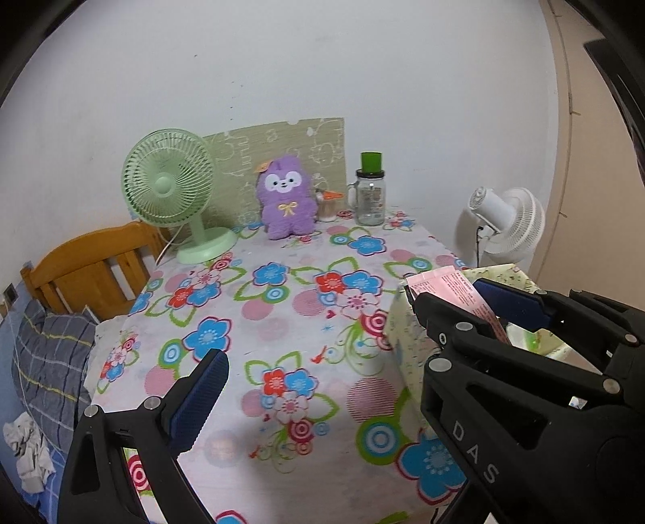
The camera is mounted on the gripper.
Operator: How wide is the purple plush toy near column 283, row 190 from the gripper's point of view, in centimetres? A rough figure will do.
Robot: About 13 centimetres.
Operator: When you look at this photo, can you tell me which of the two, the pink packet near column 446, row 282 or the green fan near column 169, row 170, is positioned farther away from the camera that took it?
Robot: The green fan.
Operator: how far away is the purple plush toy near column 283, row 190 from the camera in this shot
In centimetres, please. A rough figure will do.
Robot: About 56 centimetres.
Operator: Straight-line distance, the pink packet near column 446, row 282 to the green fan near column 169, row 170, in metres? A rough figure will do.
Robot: About 0.48 metres.
